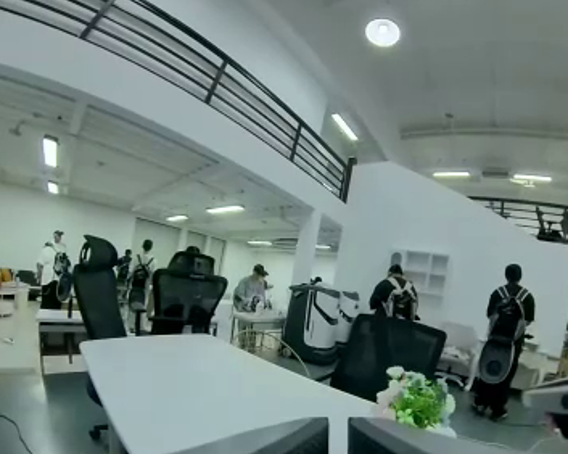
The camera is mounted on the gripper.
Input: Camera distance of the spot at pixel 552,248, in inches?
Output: Close to 87.6 in.
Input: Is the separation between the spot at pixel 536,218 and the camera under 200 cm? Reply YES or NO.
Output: NO
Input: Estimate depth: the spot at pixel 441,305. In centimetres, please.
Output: The depth is 291.0 cm.
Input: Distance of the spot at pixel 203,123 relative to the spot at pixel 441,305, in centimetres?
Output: approx 388.0 cm
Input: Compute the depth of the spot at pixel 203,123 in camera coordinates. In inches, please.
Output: Close to 108.1 in.
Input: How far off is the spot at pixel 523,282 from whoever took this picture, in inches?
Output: It's about 91.7 in away.
